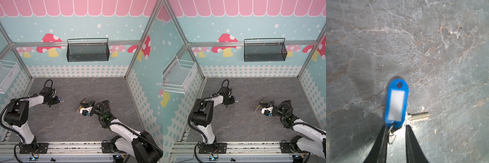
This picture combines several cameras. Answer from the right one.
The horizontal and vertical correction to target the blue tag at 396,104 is 0.2cm to the right and 2.3cm up.
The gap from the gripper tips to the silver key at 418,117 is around 3.6cm.
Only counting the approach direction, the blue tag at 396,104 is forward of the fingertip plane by 1.2cm.
